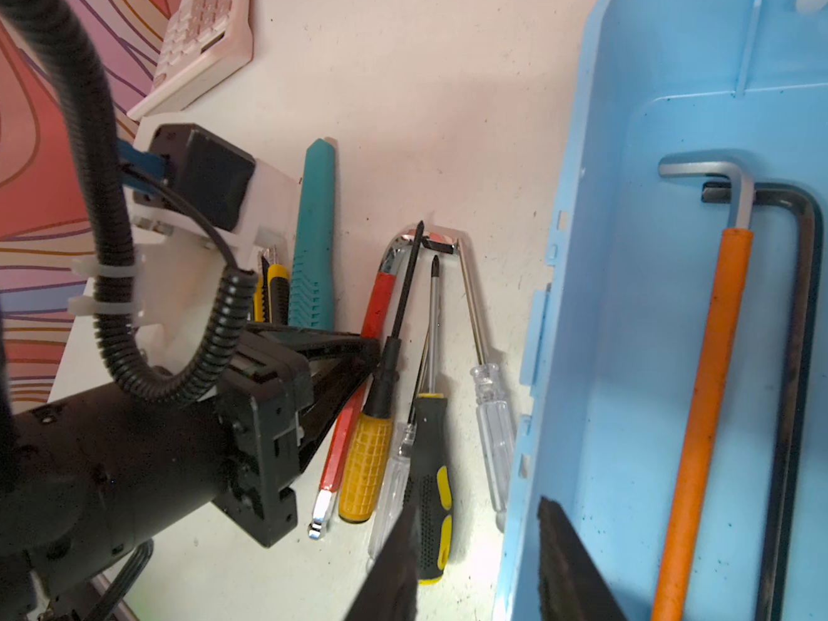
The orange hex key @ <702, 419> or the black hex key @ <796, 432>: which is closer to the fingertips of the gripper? The orange hex key.
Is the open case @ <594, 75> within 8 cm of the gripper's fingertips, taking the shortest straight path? No.
